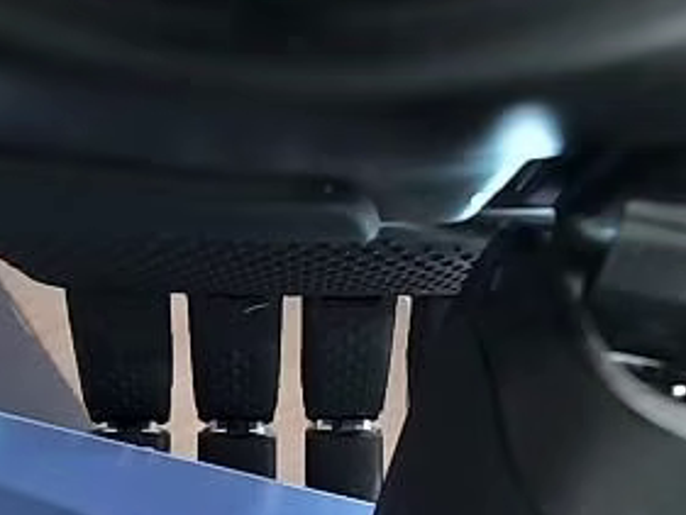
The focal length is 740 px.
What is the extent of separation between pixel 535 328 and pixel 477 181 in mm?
13

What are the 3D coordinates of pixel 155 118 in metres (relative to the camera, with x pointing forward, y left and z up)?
(0.059, 0.014, 0.010)

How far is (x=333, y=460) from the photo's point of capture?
14.5 cm

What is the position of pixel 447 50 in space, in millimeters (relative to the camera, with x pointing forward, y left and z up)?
(55, -7, 14)

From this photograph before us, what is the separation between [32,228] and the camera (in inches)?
2.74

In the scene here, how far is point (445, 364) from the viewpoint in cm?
6.5

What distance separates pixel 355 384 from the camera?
14.4 centimetres

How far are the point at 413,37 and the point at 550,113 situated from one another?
12mm

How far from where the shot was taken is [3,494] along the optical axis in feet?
0.333

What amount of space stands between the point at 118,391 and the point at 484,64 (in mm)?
106

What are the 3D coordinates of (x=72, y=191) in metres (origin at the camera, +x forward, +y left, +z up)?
(0.065, 0.023, 0.005)

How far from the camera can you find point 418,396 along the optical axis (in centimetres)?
6.8

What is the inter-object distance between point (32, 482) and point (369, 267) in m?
0.060

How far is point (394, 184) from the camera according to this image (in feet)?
0.209

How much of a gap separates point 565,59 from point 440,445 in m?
0.031

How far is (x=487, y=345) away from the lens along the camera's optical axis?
2.40 inches

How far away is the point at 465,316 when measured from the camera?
6.4 cm
